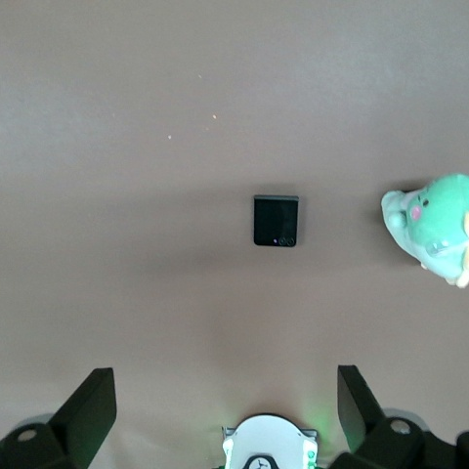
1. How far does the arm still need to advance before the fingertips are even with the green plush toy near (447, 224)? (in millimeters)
Approx. 259 millimeters.
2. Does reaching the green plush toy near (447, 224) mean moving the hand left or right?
right
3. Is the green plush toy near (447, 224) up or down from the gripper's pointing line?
Up.
